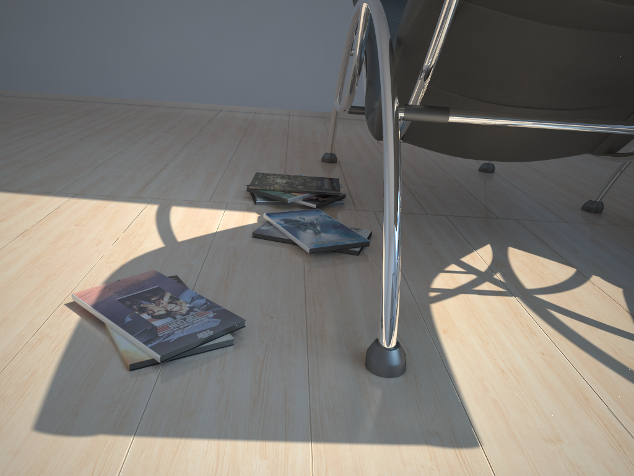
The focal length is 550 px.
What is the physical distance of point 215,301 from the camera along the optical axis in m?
1.17

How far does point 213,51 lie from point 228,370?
11.0ft

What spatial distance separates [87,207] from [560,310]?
137 centimetres

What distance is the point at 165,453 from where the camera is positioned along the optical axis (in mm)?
746

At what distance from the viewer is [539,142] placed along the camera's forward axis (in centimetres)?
145

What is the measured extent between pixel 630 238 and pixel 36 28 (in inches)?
151

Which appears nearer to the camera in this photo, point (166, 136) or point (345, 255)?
point (345, 255)

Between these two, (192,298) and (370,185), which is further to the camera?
(370,185)

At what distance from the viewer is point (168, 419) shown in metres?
0.81

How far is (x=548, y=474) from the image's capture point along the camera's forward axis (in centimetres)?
76

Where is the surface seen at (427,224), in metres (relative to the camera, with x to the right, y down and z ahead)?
(0.36, -0.05, 1.80)

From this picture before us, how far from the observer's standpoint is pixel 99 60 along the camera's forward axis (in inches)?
152

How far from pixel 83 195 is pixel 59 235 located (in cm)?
38

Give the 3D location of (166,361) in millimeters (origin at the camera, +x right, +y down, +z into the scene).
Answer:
(-261, 213, 949)

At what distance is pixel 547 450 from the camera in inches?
31.7

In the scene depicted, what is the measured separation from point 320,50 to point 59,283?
3.10 m

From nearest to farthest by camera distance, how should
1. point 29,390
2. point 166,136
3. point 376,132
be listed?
1. point 29,390
2. point 376,132
3. point 166,136

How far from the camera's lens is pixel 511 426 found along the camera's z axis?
2.79 feet

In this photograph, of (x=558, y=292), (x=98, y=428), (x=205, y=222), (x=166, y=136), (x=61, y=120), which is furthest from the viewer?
(x=61, y=120)

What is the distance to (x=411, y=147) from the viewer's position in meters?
3.13

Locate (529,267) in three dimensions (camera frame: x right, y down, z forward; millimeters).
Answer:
(579, 80, 1494)

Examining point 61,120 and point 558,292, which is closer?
point 558,292

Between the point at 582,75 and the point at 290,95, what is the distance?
3000mm
